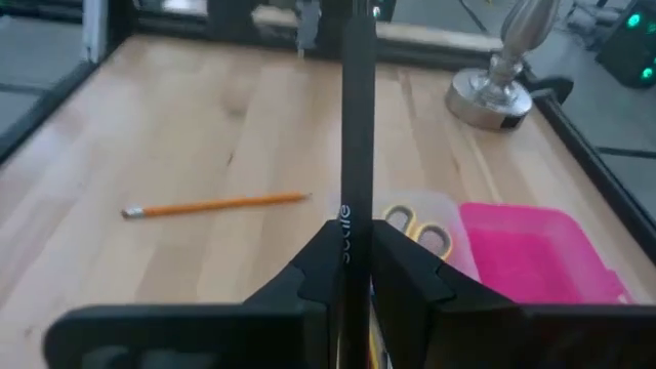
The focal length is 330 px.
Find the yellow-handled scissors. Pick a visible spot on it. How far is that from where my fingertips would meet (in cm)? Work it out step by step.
Where the fingertips would meet: pixel (360, 240), depth ≈ 10.9 cm
Yellow-handled scissors: pixel (426, 234), depth ≈ 33.4 cm
Forward = object depth - fingertip depth = 33.4 - 10.9 = 22.5 cm
Right of the fingertips ≈ 8.9 cm
Down from the fingertips ≈ 3.2 cm
Distance = √(forward² + right² + down²) = √(22.5² + 8.9² + 3.2²) = 24.4 cm
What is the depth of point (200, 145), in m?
0.409
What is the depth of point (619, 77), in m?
2.723
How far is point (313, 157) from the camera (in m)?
0.420
